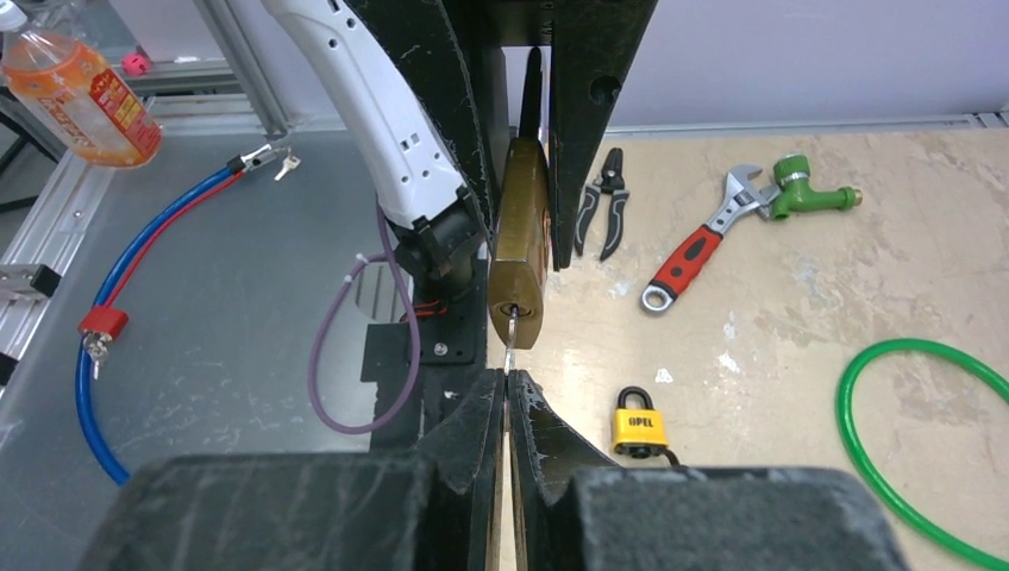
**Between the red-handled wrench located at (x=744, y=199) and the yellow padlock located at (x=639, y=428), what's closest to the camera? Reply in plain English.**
Looking at the red-handled wrench located at (x=744, y=199) and the yellow padlock located at (x=639, y=428), what sits nearer the lens is the yellow padlock.

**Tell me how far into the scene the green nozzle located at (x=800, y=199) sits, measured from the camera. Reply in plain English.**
Along the camera's viewing axis, the green nozzle located at (x=800, y=199) is 60.5cm out.

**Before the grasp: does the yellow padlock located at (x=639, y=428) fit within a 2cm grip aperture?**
no

